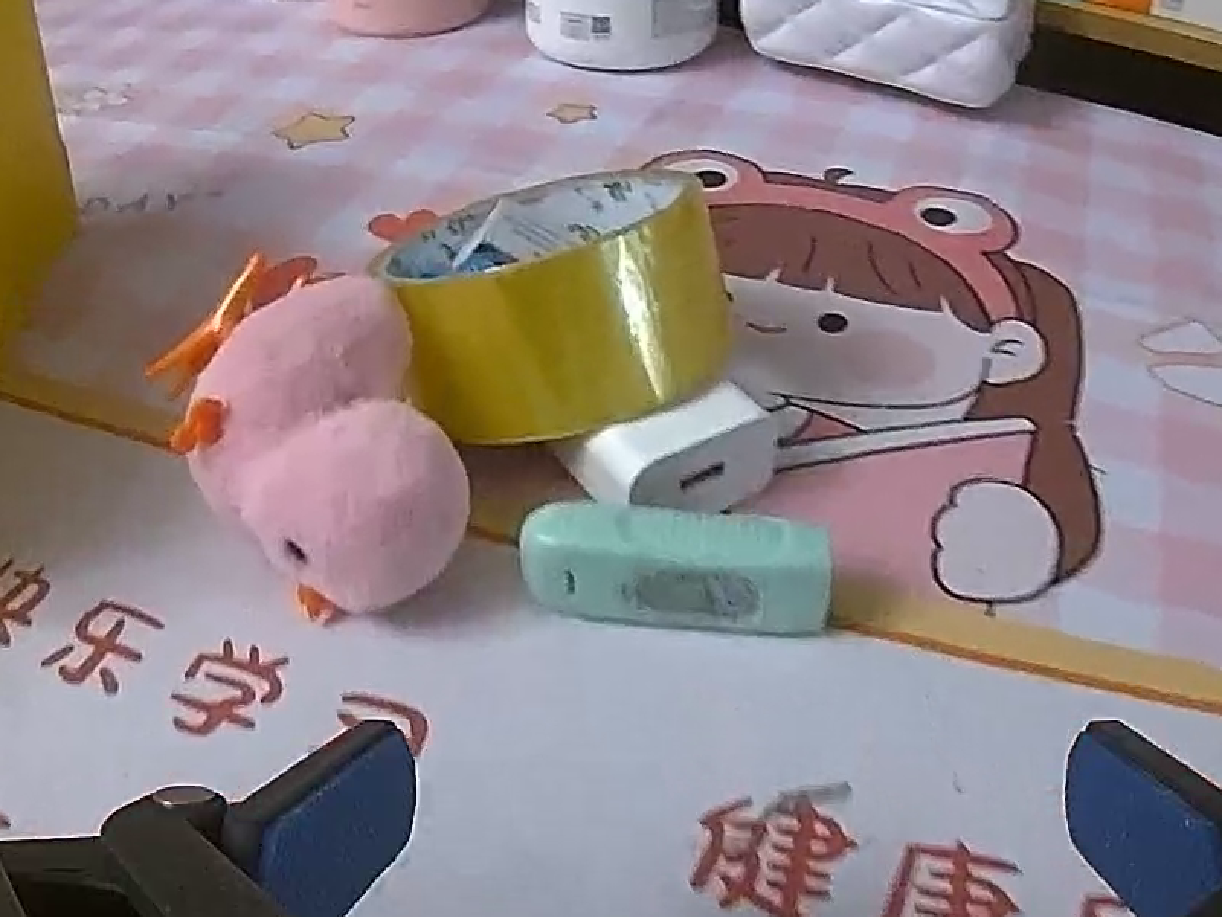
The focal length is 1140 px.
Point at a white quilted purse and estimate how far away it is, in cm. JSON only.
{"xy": [888, 5], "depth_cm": 46.1}
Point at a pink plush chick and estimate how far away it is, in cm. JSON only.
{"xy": [322, 444], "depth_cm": 23.6}
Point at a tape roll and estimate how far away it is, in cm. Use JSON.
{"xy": [568, 344], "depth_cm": 26.5}
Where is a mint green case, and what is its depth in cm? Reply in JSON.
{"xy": [675, 571], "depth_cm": 24.8}
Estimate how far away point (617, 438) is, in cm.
26.9
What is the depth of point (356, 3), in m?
0.525
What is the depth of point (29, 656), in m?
0.236
